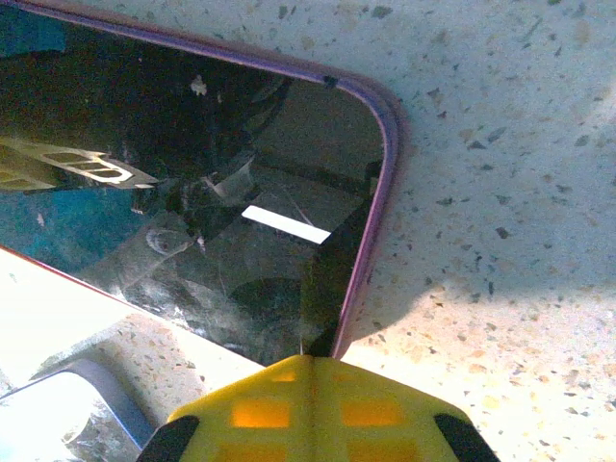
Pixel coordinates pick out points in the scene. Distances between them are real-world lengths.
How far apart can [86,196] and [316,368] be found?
2.92 inches

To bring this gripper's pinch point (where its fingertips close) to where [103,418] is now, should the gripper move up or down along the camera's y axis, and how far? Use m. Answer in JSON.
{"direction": "down", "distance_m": 0.030}

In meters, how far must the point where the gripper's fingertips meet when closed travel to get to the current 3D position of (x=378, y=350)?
0.02

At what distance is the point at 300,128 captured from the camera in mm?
74

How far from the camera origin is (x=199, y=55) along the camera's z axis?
0.246 ft

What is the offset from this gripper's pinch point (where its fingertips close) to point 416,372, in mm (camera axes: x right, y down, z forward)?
(27, 2, 6)

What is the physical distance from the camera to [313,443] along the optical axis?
5.7cm

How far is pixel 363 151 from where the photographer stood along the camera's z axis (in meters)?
0.07

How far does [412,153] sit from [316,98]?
25 millimetres

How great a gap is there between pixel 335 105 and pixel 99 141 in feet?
0.19

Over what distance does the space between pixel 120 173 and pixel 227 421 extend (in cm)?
6.4

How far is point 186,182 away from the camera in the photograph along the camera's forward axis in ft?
0.29

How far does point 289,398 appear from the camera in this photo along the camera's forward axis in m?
0.07

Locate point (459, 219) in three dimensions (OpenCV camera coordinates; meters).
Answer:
(0.033, -0.003, 0.083)

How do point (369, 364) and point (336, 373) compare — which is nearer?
point (336, 373)

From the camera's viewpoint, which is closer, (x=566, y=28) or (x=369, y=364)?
(x=566, y=28)

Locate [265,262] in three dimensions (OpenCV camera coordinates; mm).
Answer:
(-10, 6, 88)

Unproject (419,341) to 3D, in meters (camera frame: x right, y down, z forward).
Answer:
(0.028, 0.027, 0.096)

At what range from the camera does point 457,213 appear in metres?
0.08

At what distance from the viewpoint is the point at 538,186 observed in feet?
0.25

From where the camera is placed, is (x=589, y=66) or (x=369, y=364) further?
(x=369, y=364)

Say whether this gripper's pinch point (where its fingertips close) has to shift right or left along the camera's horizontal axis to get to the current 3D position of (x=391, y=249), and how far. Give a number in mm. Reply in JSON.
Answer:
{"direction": "right", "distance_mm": 18}

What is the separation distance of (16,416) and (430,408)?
0.17 m

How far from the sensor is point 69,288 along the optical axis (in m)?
0.13

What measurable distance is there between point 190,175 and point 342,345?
0.05 metres
